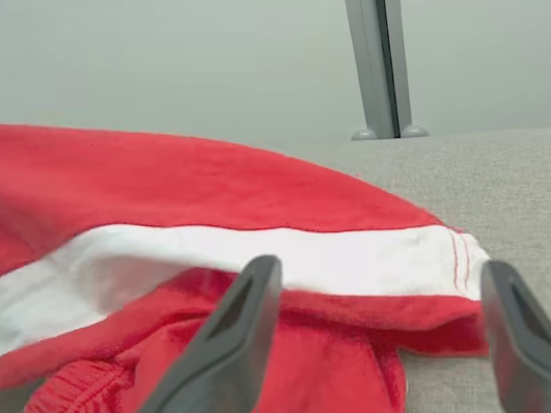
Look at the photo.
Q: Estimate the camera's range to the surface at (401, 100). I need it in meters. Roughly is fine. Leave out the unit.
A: 0.67
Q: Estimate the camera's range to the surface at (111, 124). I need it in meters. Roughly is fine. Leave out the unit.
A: 0.83
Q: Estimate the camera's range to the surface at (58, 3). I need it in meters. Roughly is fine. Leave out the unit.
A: 0.75
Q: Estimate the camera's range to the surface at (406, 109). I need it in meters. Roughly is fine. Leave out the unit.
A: 0.67
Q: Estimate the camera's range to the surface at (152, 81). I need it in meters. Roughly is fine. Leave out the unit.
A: 0.77
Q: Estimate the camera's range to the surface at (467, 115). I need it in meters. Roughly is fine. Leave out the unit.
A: 0.64
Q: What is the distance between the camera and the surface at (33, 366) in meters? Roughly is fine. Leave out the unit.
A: 0.21
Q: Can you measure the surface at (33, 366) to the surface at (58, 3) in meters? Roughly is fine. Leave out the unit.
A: 0.66
